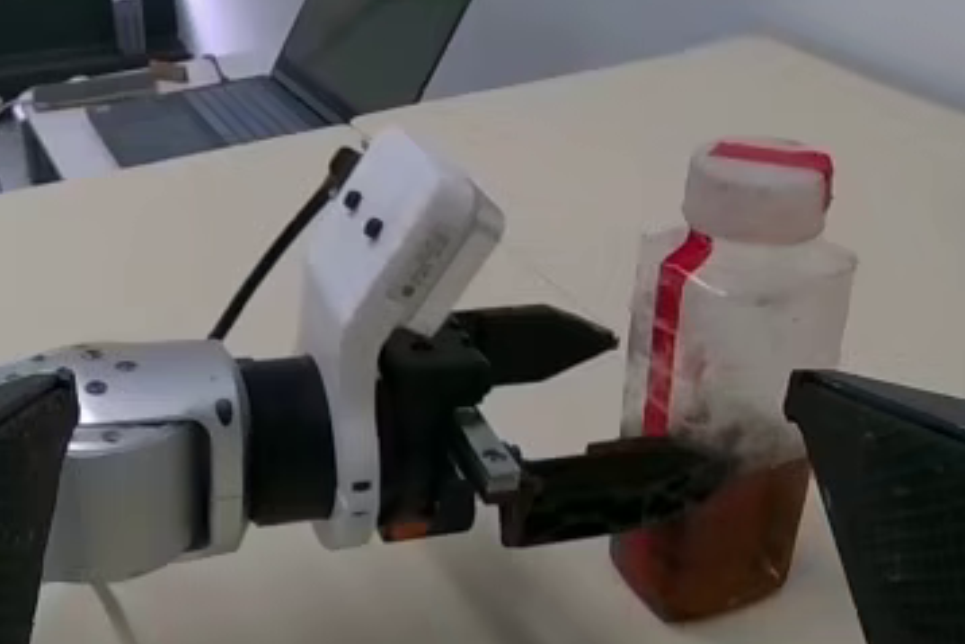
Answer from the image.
Give me the width of the white cap seen at (756, 187), please. Give it in centimetres. Leave out the unit.
3.6

